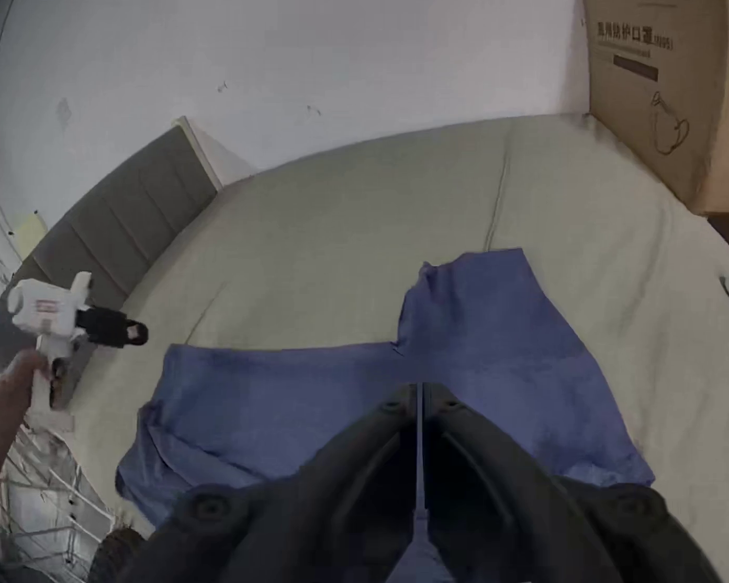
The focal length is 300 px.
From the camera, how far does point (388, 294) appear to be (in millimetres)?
411

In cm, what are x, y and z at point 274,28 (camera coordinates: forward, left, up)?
(69.8, 34.4, 84.0)

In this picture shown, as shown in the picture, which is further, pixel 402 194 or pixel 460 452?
pixel 402 194

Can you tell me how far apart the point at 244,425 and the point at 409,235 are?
0.378m

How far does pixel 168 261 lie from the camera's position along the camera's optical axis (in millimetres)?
852

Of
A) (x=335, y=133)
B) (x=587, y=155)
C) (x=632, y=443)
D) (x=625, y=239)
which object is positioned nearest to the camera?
(x=632, y=443)

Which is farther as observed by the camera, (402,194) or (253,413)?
(402,194)

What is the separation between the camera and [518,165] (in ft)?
1.728

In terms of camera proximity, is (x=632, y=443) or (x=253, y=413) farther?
(x=253, y=413)

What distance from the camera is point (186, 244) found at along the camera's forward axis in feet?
2.894

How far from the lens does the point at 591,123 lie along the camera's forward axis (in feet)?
1.904

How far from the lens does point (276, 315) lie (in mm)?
467

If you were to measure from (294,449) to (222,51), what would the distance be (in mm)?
1220

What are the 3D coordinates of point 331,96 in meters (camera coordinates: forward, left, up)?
(0.858, 0.135, 0.649)

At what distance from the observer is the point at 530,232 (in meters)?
0.391

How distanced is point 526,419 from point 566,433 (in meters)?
0.041

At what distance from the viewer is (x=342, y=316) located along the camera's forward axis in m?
0.414

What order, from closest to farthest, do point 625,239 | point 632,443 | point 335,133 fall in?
1. point 632,443
2. point 625,239
3. point 335,133

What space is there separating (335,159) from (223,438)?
837mm

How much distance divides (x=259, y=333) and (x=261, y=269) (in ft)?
0.558

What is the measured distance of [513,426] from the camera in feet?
0.768

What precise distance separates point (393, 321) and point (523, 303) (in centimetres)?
16.2

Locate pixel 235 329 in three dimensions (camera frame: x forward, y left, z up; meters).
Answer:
(0.480, 0.220, -0.067)
